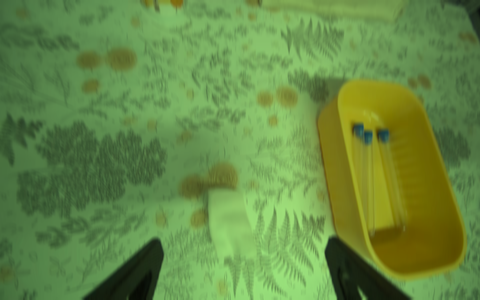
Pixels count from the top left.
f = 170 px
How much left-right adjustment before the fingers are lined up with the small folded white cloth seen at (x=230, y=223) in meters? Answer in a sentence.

Measured sideways from the fingers, the position of the small folded white cloth seen at (x=230, y=223) is 0.016 metres left.

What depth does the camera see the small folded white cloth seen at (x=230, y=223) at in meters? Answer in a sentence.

Seen from the camera, the small folded white cloth seen at (x=230, y=223) lies at a depth of 0.222 metres.

